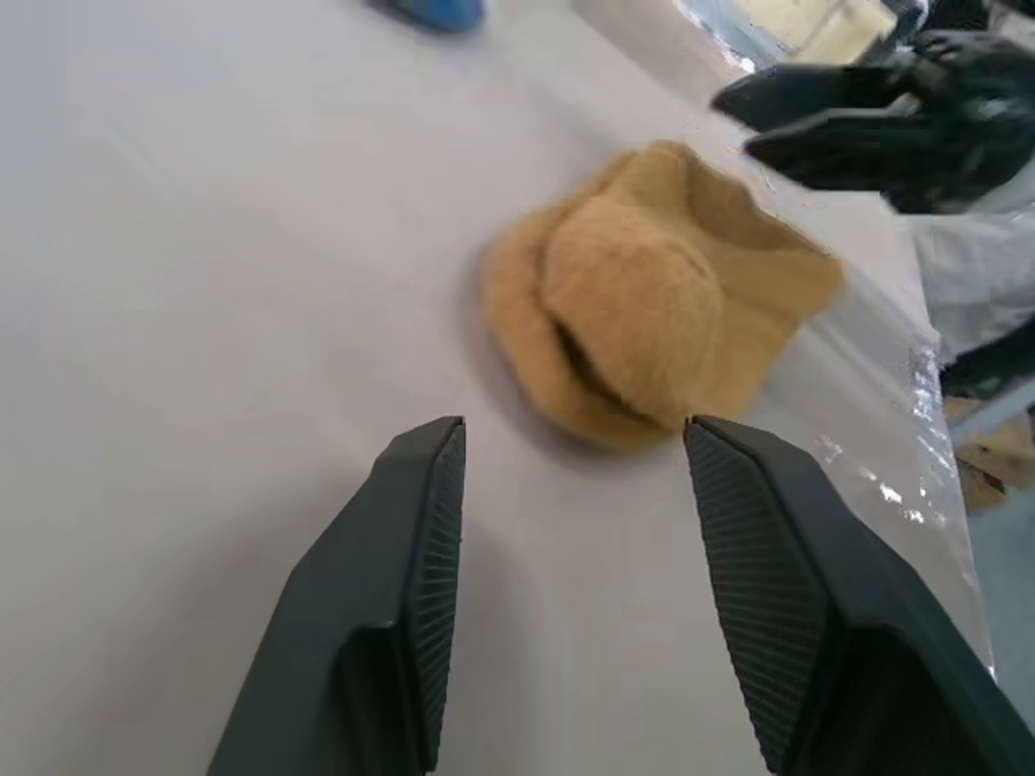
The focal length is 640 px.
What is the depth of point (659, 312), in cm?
14.2
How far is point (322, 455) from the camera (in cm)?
11.5
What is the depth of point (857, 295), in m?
0.335
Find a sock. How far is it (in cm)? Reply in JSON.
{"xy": [647, 301], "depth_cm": 14.3}
